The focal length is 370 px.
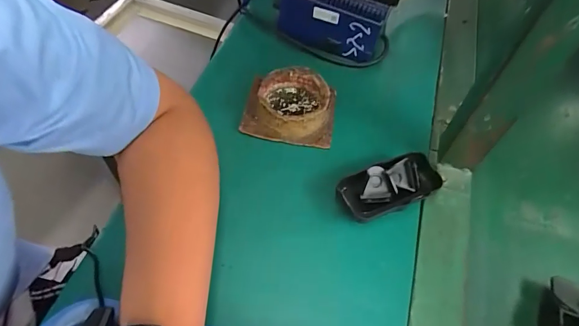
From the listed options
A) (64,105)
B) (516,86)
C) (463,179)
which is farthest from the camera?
(463,179)

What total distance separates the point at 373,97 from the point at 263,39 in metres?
0.22

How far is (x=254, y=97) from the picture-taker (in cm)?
45.9

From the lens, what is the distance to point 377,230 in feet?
1.23

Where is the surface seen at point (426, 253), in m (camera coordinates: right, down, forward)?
(0.135, 0.089, 0.367)

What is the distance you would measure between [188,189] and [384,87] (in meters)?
0.43

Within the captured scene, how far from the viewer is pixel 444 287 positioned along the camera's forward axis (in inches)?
14.03

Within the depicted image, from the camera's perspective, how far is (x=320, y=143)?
43.9 cm

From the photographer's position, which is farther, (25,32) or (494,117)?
(494,117)

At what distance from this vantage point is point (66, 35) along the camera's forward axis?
0.25 metres

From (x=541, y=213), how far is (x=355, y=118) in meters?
0.34

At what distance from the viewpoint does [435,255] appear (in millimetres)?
368

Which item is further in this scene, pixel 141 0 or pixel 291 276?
pixel 141 0

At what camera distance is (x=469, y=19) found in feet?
1.93

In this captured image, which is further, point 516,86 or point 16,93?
point 516,86

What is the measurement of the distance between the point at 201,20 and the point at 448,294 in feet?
2.57

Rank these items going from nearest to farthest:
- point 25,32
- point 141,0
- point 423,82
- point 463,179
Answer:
point 25,32, point 463,179, point 423,82, point 141,0

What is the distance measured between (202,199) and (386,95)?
44.5 cm

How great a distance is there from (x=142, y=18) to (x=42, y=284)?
2.345 ft

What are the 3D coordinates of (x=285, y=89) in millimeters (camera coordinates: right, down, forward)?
(-5, -96, 480)

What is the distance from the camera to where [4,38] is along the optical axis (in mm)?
210

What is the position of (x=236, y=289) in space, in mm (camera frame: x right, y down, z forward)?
(-58, 137, 402)

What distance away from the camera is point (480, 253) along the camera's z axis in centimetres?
38.2
